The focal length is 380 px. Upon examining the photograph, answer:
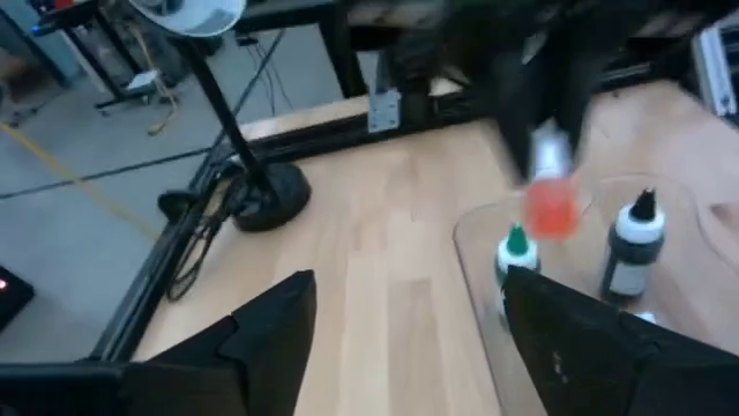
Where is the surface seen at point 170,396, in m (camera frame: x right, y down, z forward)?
(-0.023, 0.021, 0.042)

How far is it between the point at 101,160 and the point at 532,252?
12.418 ft

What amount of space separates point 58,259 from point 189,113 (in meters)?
1.661

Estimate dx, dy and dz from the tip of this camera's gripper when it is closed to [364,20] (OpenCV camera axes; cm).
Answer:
(-1.4, -10.5, 5.8)

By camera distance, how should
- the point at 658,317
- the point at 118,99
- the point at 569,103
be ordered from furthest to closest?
the point at 118,99
the point at 658,317
the point at 569,103

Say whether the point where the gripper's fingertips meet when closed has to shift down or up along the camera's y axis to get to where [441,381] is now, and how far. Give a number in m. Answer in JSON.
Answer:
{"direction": "down", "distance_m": 0.129}

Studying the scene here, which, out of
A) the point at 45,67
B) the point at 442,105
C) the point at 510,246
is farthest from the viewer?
the point at 45,67

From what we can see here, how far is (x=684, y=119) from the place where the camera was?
1.561 feet

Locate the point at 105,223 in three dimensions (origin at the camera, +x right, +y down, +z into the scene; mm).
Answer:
(-1706, 74, 2366)

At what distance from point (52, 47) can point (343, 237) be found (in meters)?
5.713

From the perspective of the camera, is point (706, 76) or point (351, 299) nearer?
point (351, 299)

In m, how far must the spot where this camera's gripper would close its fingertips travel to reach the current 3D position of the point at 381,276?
0.318

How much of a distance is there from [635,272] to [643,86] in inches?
15.74

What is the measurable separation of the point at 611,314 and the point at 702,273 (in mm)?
358

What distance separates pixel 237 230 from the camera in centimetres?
55.2

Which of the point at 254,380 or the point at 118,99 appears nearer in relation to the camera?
the point at 254,380

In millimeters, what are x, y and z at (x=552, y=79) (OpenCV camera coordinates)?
(94, -69, 193)

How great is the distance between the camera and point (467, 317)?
36.0 cm

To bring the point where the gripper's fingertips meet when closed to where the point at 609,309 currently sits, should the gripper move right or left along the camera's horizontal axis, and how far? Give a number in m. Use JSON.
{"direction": "right", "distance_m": 0.038}

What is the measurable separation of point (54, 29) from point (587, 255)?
4.529m

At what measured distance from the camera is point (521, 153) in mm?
177

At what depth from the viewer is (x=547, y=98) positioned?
198 mm

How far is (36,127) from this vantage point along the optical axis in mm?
4329

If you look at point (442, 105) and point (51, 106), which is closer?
point (442, 105)

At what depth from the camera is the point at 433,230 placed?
0.453m

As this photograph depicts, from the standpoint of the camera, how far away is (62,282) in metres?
2.017

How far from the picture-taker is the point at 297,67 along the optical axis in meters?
3.414
